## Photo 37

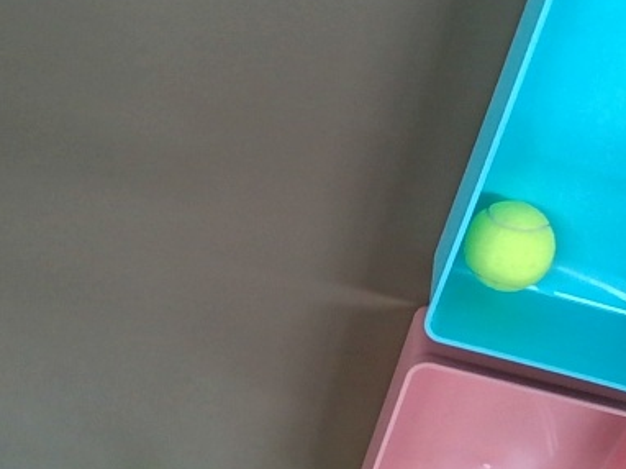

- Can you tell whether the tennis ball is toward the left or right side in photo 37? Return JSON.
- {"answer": "right"}
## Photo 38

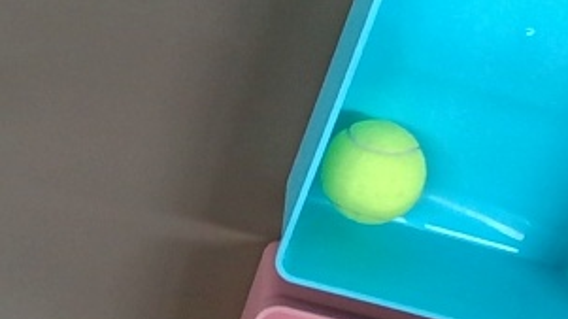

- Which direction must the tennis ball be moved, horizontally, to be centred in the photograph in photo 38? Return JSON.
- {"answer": "left"}
